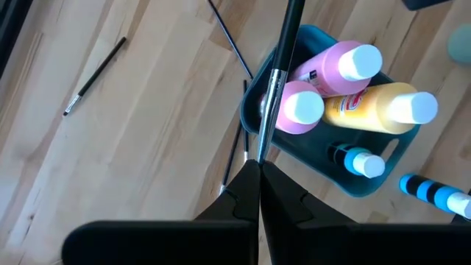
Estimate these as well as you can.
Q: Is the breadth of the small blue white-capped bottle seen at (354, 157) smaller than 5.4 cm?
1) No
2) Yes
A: 2
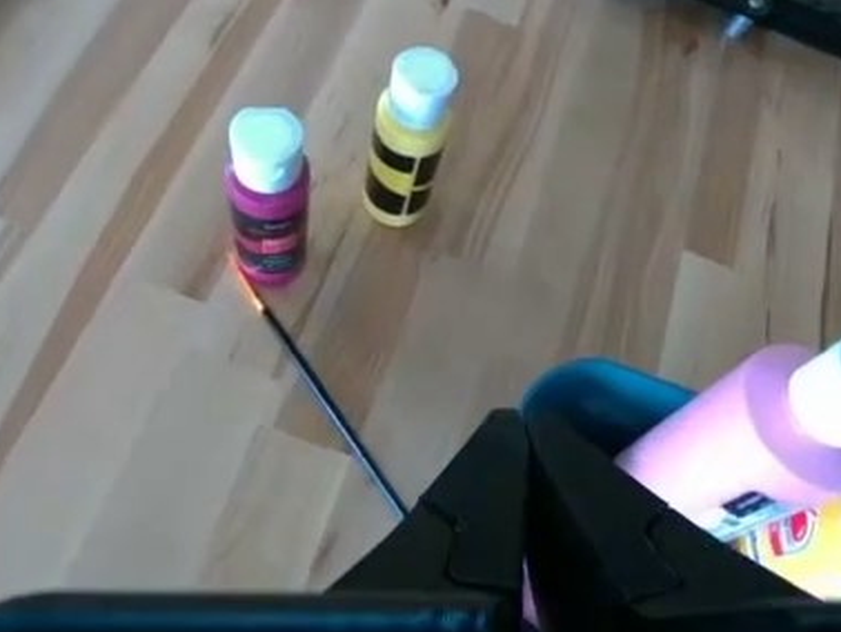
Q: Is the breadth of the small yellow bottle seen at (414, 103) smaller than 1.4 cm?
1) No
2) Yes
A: 1
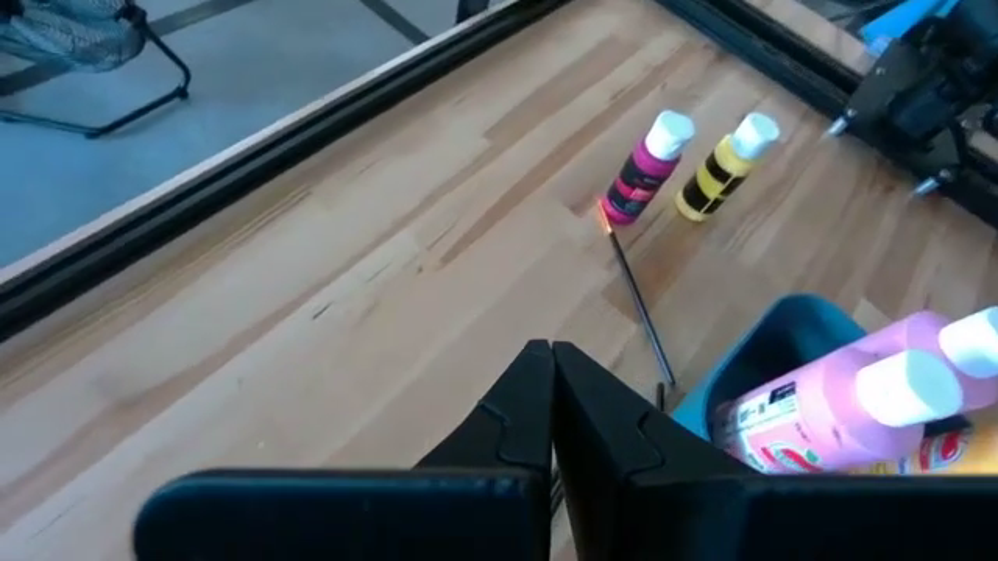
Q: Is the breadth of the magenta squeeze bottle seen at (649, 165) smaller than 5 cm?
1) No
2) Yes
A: 2
